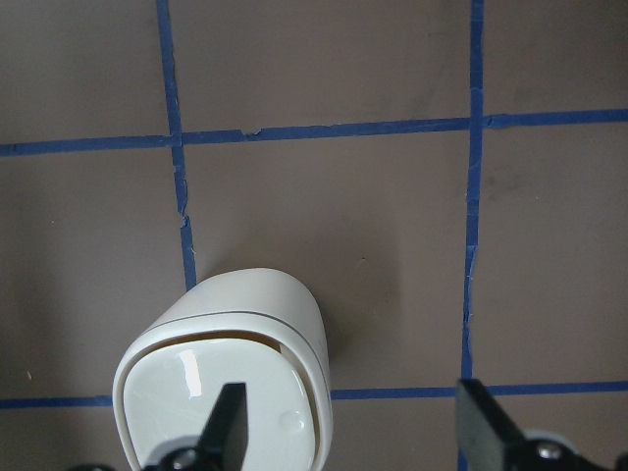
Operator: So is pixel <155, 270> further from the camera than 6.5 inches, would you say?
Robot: Yes
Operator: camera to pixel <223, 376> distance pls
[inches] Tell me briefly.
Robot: 10.4 inches.
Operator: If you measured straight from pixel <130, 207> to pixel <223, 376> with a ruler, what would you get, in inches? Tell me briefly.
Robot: Approximately 7.4 inches.
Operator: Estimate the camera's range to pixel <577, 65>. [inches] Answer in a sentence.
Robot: Its depth is about 13.8 inches.
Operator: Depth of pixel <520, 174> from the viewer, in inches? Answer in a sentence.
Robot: It's about 14.6 inches away.
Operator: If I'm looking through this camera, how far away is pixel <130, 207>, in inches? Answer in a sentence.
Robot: Pixel <130, 207> sits about 15.1 inches away.
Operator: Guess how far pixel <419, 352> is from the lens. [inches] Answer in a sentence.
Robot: The camera is 16.1 inches from pixel <419, 352>.
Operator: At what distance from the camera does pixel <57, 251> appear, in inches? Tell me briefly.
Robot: Approximately 15.5 inches.
